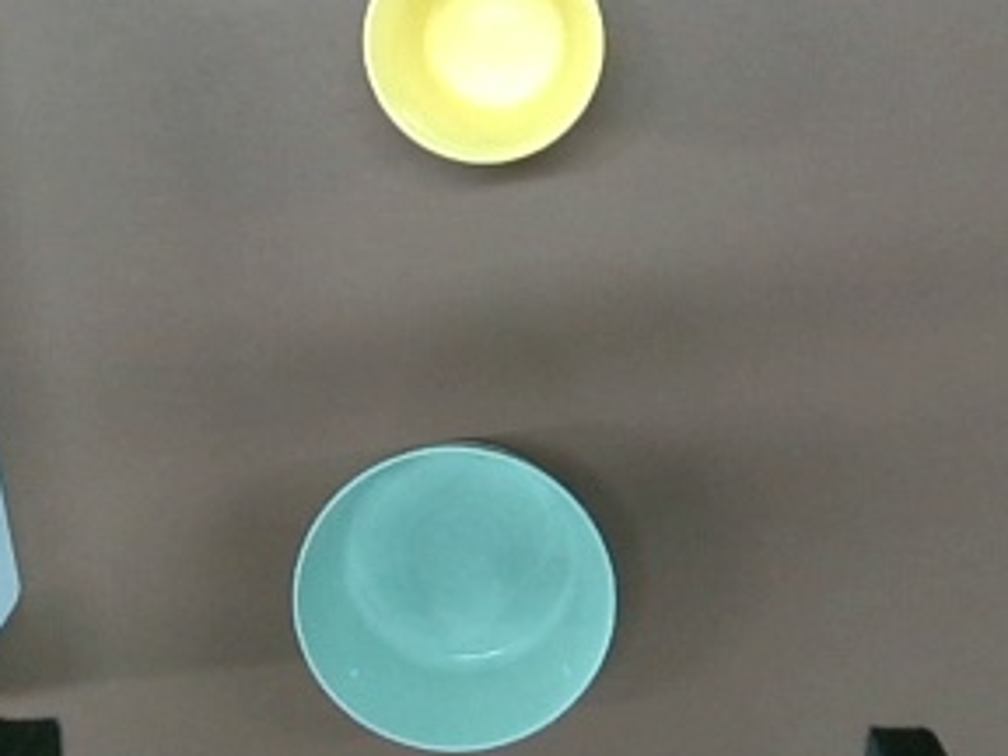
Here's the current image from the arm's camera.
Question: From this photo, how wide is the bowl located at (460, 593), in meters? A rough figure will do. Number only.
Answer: 0.12

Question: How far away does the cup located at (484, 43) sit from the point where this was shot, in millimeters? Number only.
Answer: 507

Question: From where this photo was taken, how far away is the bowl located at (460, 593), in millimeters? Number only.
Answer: 550

